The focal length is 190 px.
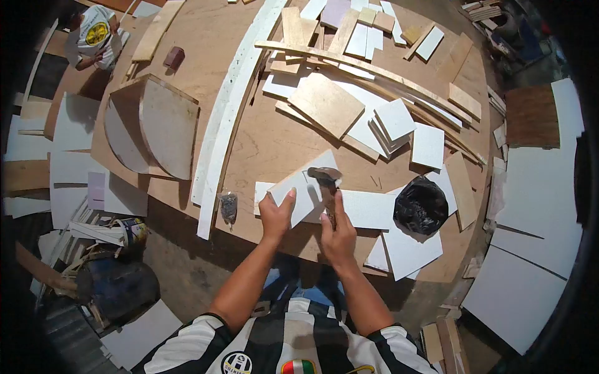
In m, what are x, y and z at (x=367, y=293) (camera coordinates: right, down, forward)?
(0.153, 0.250, 0.348)

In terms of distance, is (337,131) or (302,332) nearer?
(302,332)

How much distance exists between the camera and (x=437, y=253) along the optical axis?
0.526 meters

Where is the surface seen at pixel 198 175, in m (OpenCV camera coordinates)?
(-0.373, -0.018, 0.655)

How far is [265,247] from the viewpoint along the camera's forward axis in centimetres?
39.6

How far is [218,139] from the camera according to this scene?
0.621 meters

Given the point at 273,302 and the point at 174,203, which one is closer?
the point at 273,302

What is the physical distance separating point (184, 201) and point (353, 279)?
680 mm

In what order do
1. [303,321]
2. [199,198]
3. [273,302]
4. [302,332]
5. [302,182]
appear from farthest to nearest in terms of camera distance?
1. [199,198]
2. [273,302]
3. [302,182]
4. [303,321]
5. [302,332]

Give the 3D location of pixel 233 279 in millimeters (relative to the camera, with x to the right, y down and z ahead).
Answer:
(-141, 219, 365)

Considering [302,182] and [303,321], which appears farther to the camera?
[302,182]

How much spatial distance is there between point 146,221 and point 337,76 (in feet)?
7.159

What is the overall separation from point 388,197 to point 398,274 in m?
0.285

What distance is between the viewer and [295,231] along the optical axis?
709mm

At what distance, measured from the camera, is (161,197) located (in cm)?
69.5

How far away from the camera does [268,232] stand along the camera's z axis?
413 millimetres

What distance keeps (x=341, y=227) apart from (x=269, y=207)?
16.6cm

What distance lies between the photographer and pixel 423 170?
1.833ft

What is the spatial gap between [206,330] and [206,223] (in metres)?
0.447

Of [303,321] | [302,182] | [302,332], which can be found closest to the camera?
[302,332]

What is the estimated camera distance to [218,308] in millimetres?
318

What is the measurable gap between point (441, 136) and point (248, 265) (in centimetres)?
72.7

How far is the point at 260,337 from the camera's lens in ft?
0.844
